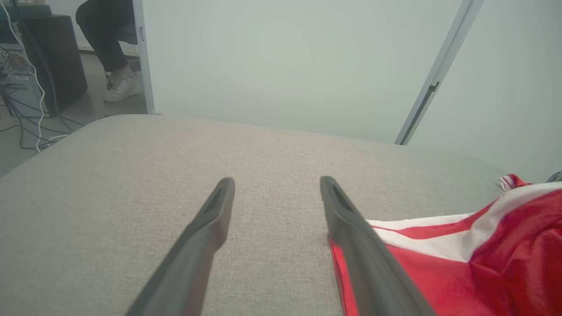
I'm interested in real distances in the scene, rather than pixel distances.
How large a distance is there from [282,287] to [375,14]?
790 millimetres

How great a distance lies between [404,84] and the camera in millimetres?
777

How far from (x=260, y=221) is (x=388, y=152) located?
0.370 metres

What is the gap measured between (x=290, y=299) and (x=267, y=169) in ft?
0.636

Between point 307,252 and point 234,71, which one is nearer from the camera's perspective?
point 307,252

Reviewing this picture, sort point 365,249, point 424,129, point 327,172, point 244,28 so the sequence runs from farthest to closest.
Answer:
point 424,129 → point 244,28 → point 327,172 → point 365,249

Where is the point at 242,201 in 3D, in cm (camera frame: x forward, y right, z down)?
(28.2, -5.2, 4.5)

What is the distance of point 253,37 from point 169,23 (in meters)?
0.259

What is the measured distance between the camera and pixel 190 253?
61 millimetres

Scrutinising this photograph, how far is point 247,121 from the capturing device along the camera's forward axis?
837 millimetres

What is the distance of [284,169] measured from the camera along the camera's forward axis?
0.356 meters

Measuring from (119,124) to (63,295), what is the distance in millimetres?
350

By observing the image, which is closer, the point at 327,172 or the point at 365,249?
the point at 365,249

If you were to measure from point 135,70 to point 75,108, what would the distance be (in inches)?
20.94

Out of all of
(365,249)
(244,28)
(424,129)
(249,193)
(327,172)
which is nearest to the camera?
(365,249)

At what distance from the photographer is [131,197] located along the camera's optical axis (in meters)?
0.259

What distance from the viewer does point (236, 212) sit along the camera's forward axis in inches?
10.47

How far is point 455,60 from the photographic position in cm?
73.3

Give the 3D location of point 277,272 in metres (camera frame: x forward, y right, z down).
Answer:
(0.217, -0.004, 0.107)

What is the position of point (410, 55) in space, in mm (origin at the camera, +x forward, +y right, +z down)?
(721, 440, -381)

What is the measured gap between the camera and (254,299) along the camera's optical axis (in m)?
0.196

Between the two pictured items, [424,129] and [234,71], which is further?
[424,129]

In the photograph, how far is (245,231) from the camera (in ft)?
0.810
